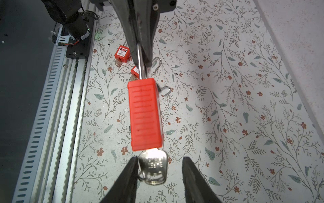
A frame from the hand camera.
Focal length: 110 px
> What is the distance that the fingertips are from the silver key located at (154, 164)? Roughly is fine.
roughly 0.01 m
